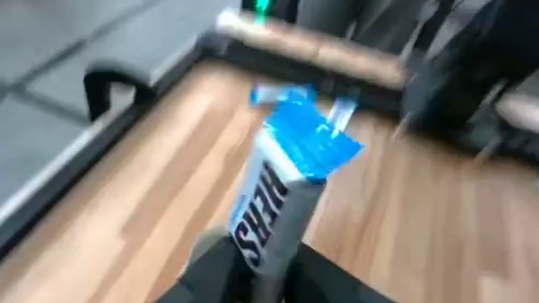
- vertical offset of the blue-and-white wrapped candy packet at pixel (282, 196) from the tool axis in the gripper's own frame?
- 0.028 m up.
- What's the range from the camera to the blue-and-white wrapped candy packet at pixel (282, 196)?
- 0.077 m.
